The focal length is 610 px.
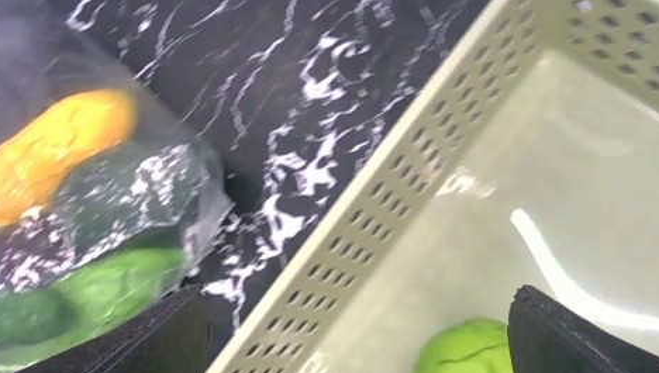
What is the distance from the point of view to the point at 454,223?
1.045 feet

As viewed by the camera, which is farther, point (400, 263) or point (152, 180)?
point (152, 180)

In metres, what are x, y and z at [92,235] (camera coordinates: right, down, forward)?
(-0.133, 0.028, 0.350)

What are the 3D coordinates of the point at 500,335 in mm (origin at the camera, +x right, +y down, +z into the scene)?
(73, 64, 255)

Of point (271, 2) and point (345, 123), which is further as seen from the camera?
point (271, 2)

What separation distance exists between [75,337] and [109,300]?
27mm

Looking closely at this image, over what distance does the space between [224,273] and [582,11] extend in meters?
0.234

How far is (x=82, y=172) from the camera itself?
0.359 metres

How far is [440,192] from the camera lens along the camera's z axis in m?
0.324

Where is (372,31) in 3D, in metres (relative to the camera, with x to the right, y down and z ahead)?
(0.026, -0.091, 0.363)

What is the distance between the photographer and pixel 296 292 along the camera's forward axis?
0.268 m

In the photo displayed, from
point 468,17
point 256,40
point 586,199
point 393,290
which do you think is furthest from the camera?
point 256,40

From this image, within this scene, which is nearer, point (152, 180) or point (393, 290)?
point (393, 290)

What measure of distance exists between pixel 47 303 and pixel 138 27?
0.190 metres

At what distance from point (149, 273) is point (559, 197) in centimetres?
22.1

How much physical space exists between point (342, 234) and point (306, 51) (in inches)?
5.86

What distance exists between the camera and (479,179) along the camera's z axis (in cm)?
31.9

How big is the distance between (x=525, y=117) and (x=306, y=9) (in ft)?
0.495

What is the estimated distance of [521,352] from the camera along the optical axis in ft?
0.427

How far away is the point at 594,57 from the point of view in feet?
0.975

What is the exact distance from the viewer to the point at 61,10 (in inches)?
17.50

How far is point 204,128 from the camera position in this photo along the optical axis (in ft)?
1.260

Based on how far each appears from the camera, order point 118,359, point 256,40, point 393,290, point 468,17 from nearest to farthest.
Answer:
point 118,359, point 393,290, point 468,17, point 256,40
